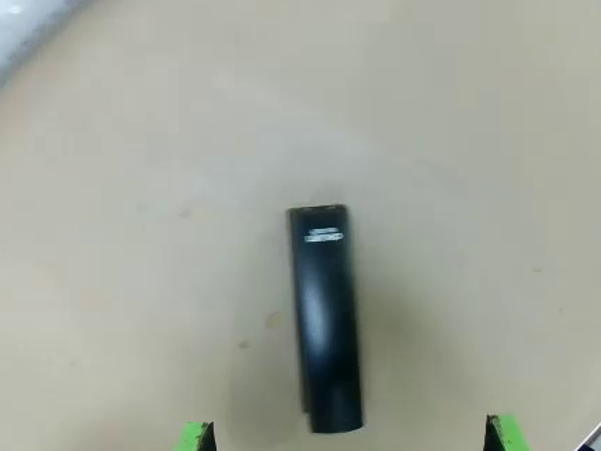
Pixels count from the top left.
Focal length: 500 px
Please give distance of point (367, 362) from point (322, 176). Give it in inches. Approx. 4 in.
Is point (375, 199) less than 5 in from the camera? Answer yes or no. No.
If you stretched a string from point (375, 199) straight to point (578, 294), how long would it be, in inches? Approx. 6 in.
